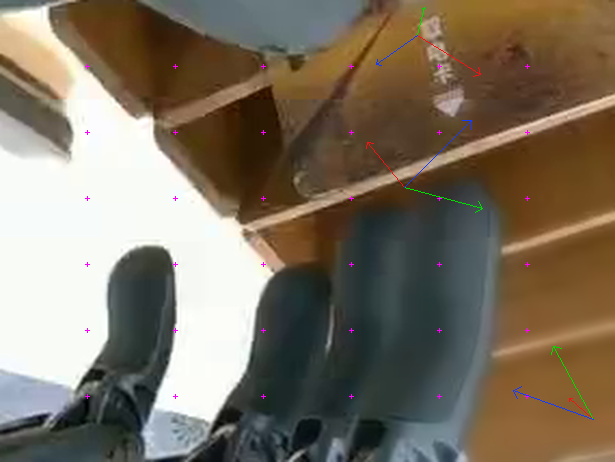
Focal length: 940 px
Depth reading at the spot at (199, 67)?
approximately 6.2 in
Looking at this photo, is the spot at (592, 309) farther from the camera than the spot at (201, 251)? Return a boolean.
false
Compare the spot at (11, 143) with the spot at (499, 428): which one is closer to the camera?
the spot at (499, 428)
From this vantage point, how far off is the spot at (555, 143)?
approximately 6.7 in
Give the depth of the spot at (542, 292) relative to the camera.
approximately 7.3 in
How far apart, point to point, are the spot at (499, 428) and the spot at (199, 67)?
approximately 4.2 in
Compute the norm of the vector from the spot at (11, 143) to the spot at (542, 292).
approximately 6.9 in
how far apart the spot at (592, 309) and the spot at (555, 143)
approximately 1.3 in
